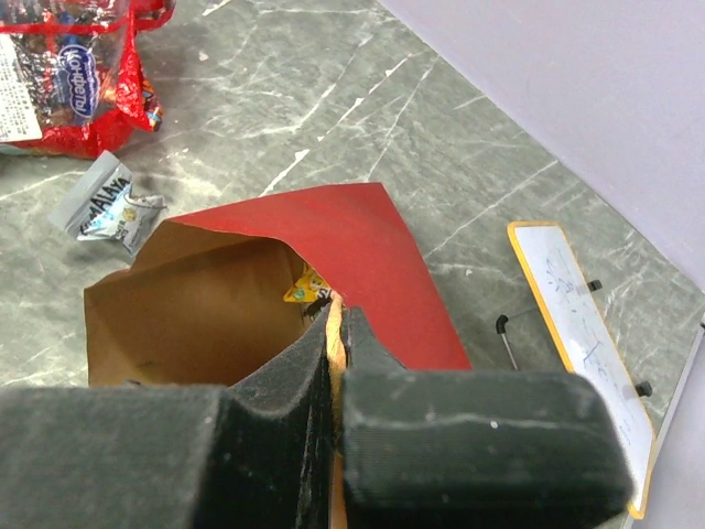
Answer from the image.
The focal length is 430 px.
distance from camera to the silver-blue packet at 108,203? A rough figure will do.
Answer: about 44 centimeters
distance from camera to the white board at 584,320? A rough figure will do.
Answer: about 50 centimeters
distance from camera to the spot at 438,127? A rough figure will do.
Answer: about 62 centimeters
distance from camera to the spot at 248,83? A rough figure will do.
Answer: about 55 centimeters
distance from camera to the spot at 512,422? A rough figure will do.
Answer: about 3 centimeters
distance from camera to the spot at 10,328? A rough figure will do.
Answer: about 41 centimeters
